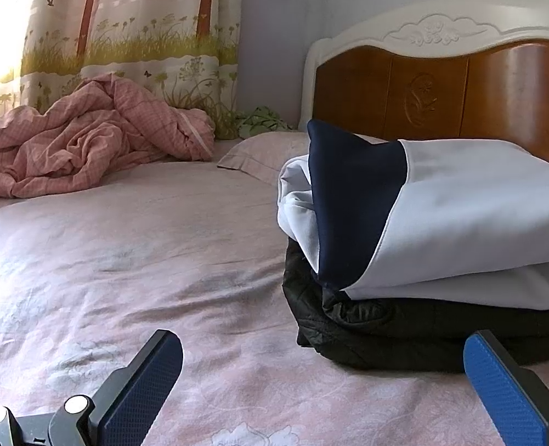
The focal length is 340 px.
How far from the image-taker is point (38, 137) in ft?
2.273

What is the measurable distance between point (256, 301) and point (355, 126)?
0.961 metres

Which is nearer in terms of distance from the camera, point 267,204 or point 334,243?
point 334,243

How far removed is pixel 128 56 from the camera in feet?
3.431

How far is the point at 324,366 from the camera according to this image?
0.759ft

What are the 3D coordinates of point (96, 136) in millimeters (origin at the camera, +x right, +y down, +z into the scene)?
(-443, -211, 727)

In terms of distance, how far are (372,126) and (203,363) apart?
995mm

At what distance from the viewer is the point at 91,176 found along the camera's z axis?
692 mm

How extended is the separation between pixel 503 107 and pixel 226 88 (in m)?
1.009

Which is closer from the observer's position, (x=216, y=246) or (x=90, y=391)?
(x=90, y=391)

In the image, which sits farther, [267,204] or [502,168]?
[267,204]

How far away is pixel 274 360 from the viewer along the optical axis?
9.54 inches

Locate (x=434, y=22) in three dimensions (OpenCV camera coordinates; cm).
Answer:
(43.0, -57.9, 75.6)

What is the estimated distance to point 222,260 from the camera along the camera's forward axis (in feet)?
1.336

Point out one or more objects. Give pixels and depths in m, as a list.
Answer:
- navy panel (354, 207): 0.221 m
- wooden headboard (517, 95): 0.560 m
- folded black jacket (434, 331): 0.204 m

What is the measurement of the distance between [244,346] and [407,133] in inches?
33.33

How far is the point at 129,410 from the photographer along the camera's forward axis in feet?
0.233

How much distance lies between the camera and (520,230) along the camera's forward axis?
0.168 meters
